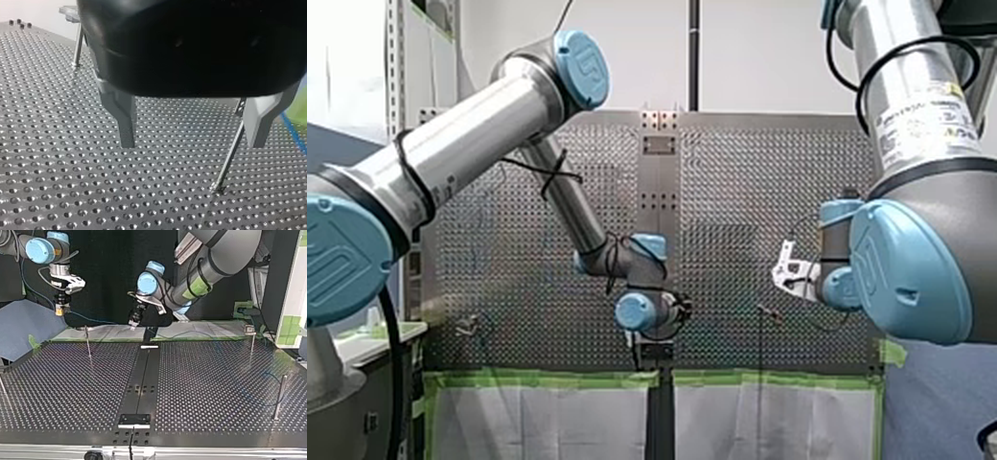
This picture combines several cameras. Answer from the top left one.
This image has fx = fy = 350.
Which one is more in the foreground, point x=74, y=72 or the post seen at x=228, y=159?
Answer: post seen at x=228, y=159
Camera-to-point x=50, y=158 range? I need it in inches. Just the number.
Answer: 15.9
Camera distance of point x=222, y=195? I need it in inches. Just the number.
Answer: 16.8
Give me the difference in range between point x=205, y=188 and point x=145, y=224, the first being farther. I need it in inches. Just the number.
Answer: 3.3
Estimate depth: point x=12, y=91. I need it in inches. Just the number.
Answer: 21.0
